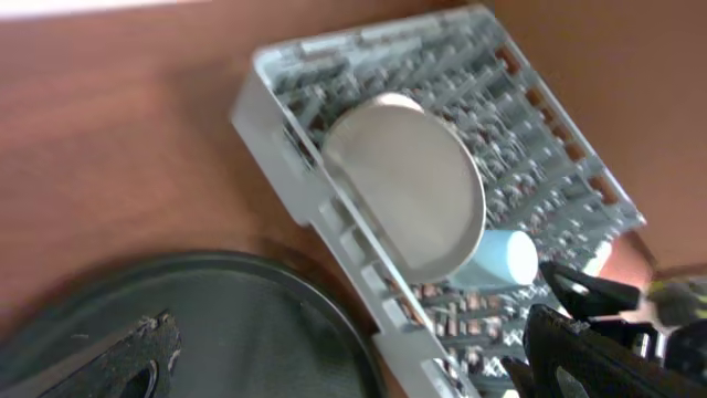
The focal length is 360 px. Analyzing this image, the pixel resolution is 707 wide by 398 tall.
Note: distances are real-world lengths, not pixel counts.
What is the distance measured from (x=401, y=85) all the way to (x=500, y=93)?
8.77 inches

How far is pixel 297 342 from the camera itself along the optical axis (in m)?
0.377

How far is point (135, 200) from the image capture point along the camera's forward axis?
14.30 inches

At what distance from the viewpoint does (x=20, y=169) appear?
0.330 meters

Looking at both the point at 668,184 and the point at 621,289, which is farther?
the point at 668,184

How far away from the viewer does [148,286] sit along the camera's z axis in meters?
0.337

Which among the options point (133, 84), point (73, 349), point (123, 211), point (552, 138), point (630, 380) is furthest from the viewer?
point (552, 138)

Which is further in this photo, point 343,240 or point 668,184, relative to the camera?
point 668,184

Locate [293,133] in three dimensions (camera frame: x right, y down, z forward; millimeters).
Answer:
(-63, -69, 373)

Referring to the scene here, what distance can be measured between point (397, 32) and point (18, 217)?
1.540 feet

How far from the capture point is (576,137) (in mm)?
621

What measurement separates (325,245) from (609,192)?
0.523 m

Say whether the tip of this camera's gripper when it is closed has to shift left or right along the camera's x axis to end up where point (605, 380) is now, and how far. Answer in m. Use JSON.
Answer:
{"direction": "right", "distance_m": 0.048}

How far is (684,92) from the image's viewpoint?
58.7 cm

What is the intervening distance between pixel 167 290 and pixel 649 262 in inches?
35.92

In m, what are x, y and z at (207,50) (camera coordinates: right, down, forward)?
(-0.193, -0.196, 0.468)

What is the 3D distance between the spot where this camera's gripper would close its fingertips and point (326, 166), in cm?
27.2

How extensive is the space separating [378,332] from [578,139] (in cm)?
49.0

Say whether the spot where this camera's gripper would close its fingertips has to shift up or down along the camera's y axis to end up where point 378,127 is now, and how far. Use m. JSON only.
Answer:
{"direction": "up", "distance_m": 0.114}

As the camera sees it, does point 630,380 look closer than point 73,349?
Yes

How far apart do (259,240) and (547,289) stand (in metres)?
0.419

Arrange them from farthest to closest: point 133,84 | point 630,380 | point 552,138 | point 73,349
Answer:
1. point 552,138
2. point 133,84
3. point 73,349
4. point 630,380

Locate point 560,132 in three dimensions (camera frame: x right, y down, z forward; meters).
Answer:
(0.369, -0.121, 0.638)

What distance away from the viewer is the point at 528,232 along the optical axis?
1.896 ft

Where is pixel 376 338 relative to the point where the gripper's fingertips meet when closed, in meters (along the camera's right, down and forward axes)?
(0.025, 0.122, 0.305)

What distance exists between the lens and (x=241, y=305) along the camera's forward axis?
36.7 cm

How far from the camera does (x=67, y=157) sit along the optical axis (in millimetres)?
351
